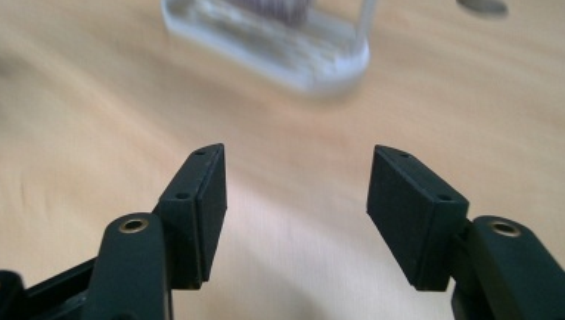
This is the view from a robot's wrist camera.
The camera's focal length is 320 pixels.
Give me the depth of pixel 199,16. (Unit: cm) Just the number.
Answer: 25.6
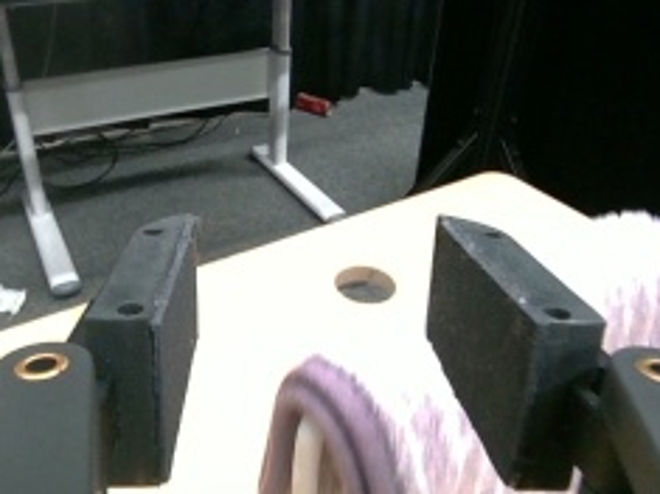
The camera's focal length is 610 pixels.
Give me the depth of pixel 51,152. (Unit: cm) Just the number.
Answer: 194.3
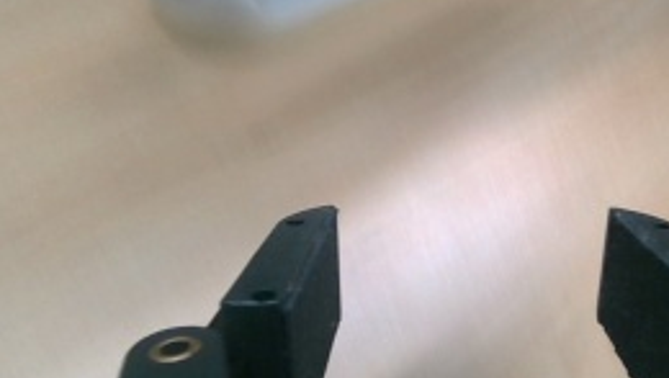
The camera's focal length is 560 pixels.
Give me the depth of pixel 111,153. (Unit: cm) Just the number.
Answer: 17.1
